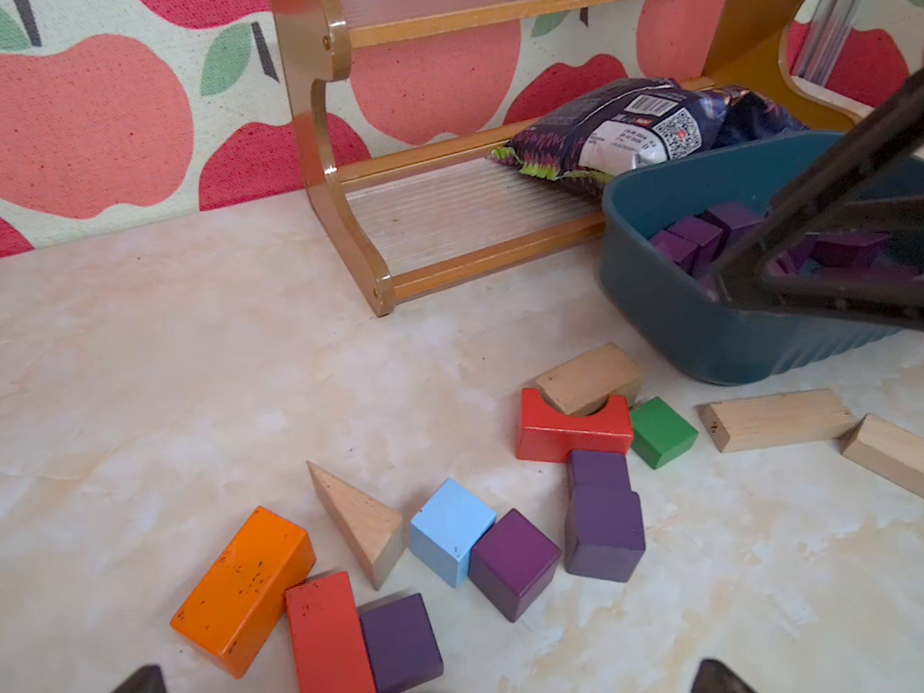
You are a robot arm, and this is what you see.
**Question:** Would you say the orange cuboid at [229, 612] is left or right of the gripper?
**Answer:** left

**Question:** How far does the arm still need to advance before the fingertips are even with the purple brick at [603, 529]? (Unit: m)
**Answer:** 0.122

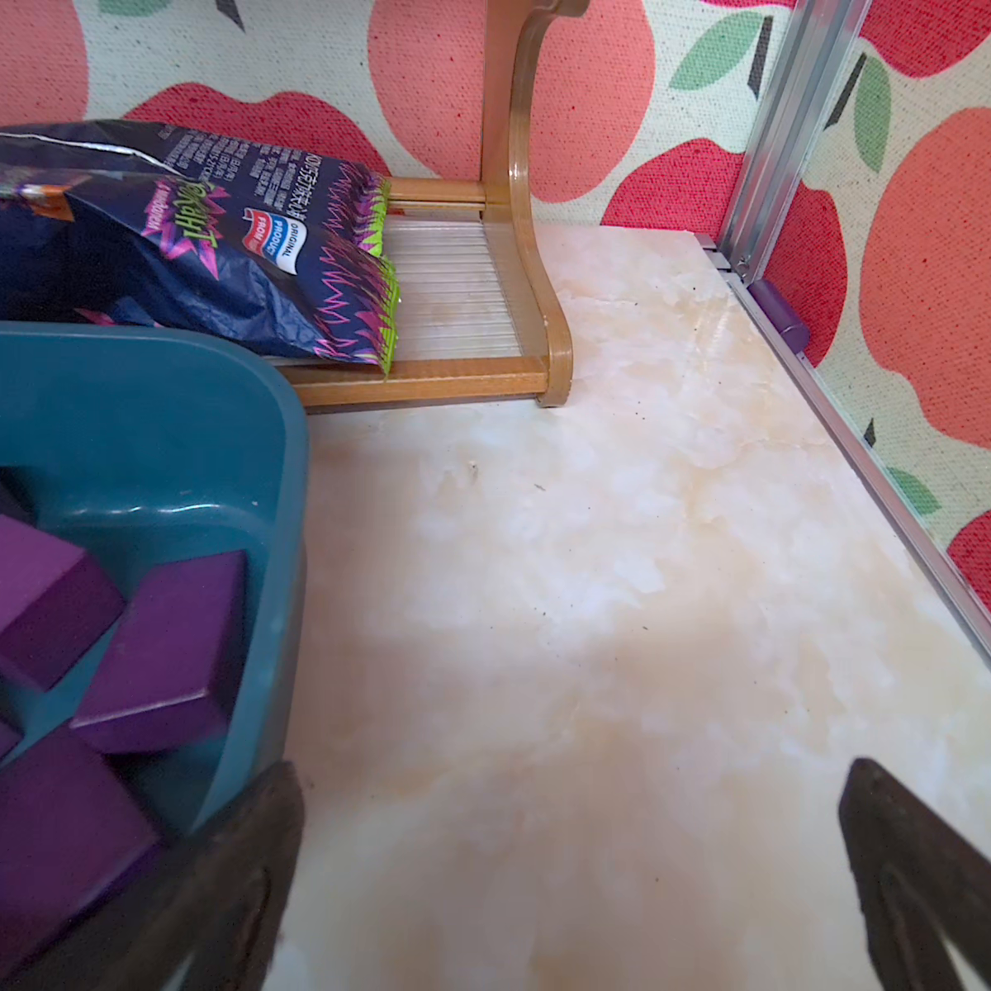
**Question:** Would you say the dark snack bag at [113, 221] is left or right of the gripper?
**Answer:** left

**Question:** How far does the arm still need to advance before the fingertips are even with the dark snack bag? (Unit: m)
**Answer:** 0.124

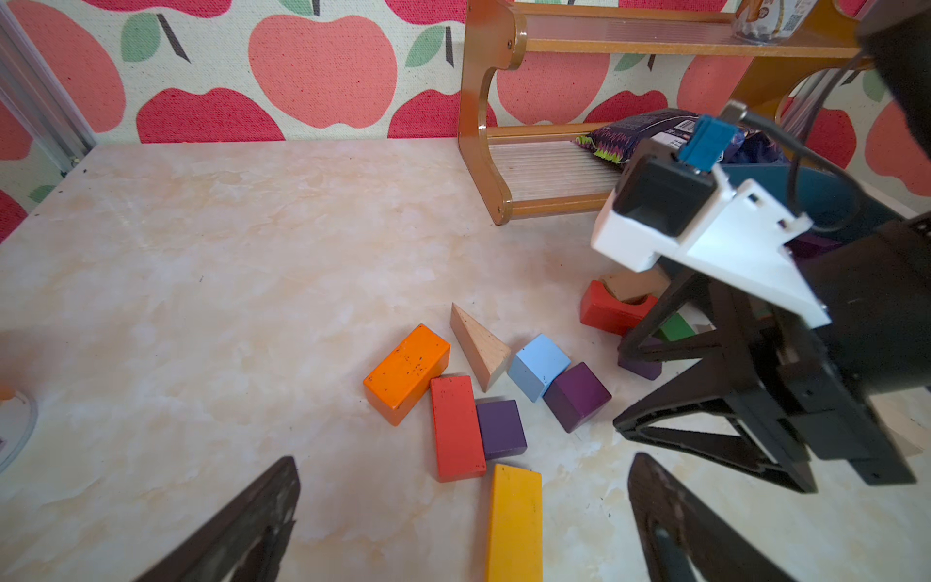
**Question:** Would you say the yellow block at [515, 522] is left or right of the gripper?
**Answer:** right

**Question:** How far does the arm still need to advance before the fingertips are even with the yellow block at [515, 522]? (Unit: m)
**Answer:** 0.044

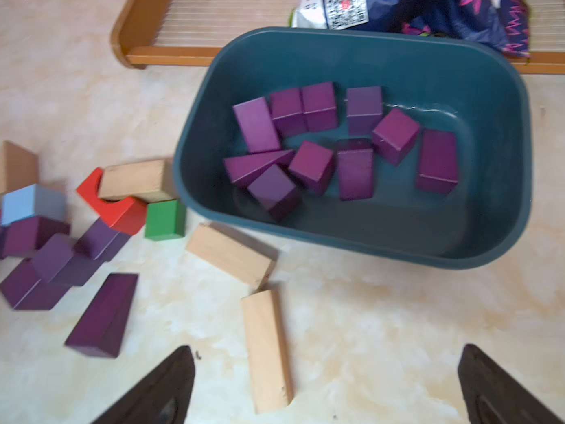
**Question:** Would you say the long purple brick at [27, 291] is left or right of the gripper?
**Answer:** left

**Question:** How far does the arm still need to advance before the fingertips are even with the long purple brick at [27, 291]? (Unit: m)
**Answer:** 0.105

